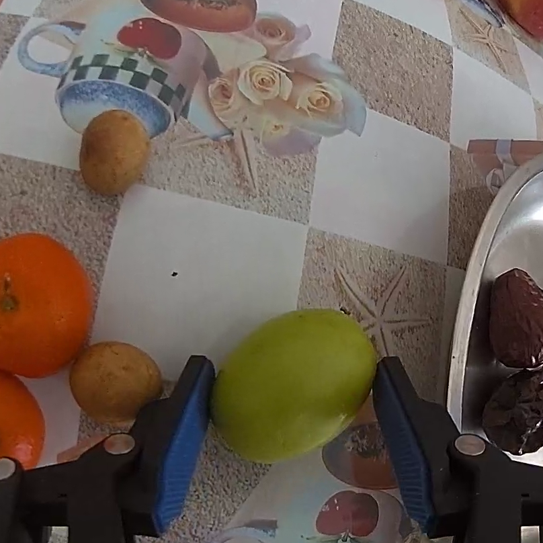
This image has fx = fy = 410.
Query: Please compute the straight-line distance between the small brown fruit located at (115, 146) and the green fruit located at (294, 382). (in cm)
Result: 8.5 cm.
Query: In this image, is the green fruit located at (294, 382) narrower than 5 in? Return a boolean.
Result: True
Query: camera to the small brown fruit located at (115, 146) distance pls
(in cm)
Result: 11.2 cm.
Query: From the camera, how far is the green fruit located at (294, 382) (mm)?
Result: 105 mm.
